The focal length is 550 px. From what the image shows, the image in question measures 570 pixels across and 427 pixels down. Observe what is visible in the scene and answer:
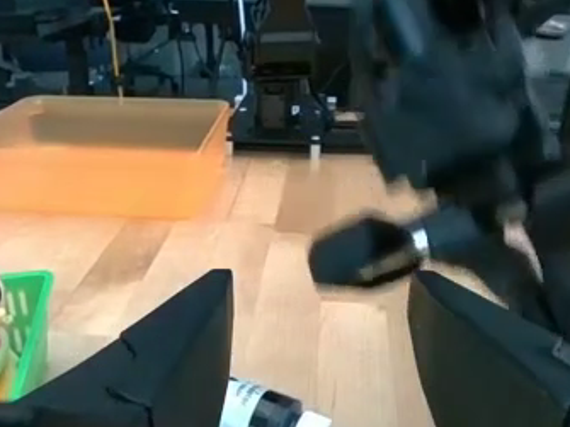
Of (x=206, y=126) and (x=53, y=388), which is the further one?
(x=206, y=126)

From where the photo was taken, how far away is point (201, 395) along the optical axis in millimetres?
80

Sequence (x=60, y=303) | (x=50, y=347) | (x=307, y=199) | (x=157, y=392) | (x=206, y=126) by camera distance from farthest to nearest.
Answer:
(x=206, y=126) > (x=307, y=199) > (x=60, y=303) > (x=50, y=347) > (x=157, y=392)

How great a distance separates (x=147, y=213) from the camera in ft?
1.747

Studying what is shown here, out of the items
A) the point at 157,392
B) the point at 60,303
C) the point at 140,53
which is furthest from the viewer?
the point at 140,53

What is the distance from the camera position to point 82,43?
2316 millimetres

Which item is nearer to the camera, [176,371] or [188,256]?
[176,371]

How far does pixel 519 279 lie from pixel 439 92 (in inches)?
3.69

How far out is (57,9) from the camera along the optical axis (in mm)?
2311

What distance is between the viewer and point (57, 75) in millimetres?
3106

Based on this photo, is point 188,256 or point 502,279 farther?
point 188,256

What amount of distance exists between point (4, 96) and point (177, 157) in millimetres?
3260

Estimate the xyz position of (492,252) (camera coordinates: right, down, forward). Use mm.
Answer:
(90, 17, 242)

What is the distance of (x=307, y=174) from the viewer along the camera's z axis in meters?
0.634

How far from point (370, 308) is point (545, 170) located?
20.4cm

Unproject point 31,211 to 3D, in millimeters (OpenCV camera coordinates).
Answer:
(-254, -2, 542)

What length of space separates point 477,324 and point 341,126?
64.5 centimetres

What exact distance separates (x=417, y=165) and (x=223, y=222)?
33.5 centimetres

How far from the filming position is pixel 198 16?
1151 mm

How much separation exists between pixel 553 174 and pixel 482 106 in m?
0.058

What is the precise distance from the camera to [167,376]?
64mm

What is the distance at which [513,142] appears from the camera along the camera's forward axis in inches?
8.43

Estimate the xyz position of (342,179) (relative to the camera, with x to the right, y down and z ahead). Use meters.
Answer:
(0.065, -0.039, 0.624)
